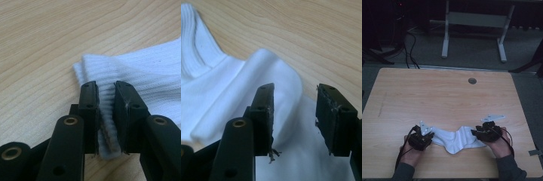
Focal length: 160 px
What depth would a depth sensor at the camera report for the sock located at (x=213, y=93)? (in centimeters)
15.9
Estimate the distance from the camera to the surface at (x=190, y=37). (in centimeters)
19.7
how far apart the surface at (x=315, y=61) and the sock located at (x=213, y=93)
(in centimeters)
10.4
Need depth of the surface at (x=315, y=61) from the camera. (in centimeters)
16.2
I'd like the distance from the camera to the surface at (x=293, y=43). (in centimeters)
17.5
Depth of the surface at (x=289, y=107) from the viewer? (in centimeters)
14.3
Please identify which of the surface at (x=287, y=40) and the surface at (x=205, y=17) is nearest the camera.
surface at (x=287, y=40)
